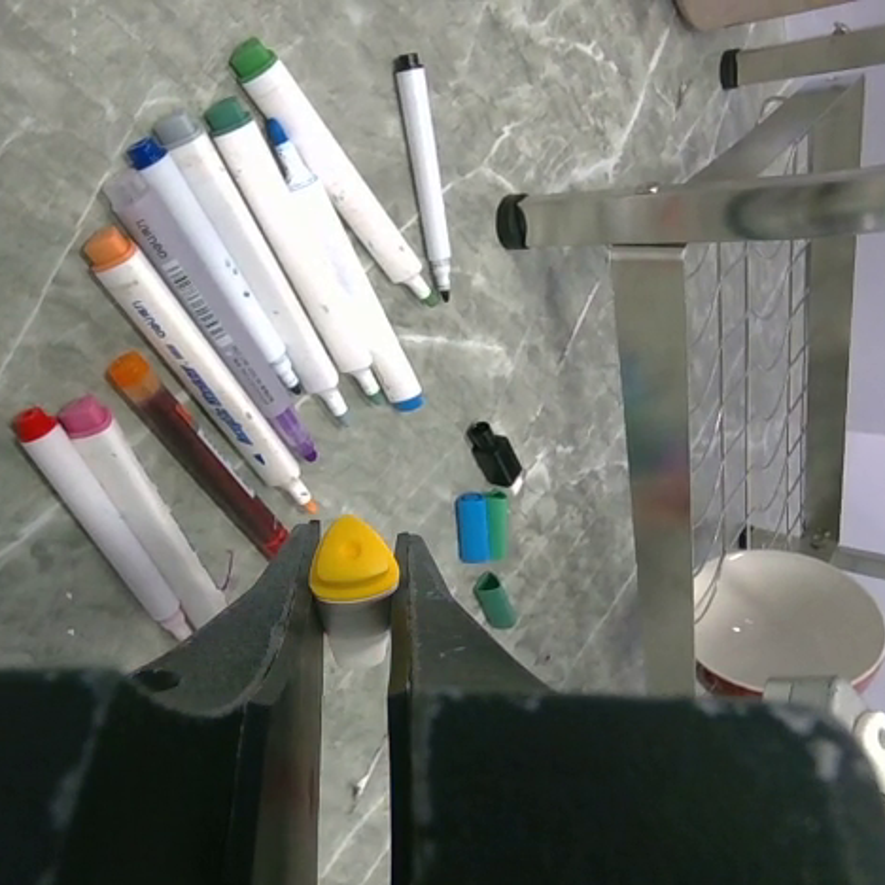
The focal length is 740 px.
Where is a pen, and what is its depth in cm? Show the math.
Location: (409, 70)
Endpoints: (406, 54), (449, 297)
Size in pixels = sqrt((449 - 406)^2 + (297 - 54)^2) = 247 px
Physical size: about 8.6 cm
Distance = focal length * physical size / size in pixels = 740 * 8.6 / 247 = 25.8 cm
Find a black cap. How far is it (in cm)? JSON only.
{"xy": [494, 452], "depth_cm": 32.2}
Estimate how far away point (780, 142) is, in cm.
35.9
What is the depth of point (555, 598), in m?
0.410
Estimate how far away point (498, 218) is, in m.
0.314
